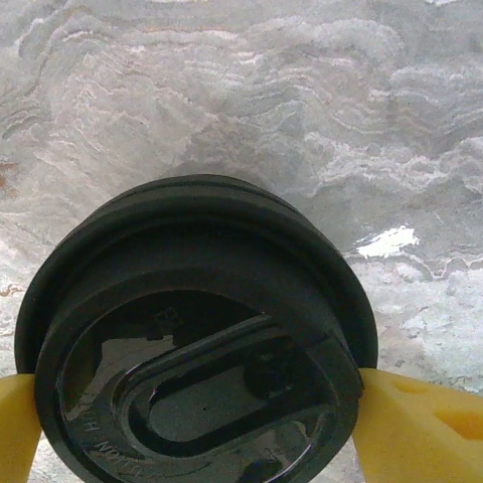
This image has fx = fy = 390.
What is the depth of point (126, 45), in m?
0.136
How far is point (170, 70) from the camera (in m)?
0.136
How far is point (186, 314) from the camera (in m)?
0.078
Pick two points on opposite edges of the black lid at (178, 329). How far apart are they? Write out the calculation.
Physical size ≈ 8.4 cm
Endpoints: (17, 329), (374, 329)
Size in pixels = 374 - 17 = 357 px
